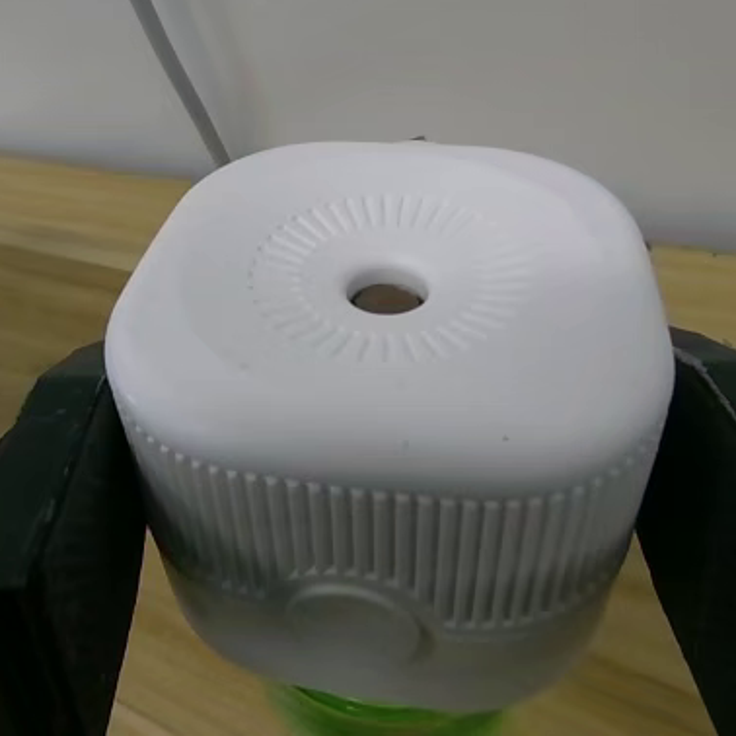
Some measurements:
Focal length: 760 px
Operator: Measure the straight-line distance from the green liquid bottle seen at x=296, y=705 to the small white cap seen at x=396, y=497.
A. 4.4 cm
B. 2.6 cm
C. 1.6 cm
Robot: A.
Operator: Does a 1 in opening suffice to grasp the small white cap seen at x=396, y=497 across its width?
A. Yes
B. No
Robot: B.
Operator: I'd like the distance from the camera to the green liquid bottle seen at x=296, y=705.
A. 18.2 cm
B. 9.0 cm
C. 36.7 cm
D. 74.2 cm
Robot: B.
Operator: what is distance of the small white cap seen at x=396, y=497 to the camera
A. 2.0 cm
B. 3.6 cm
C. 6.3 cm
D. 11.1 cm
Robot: C.
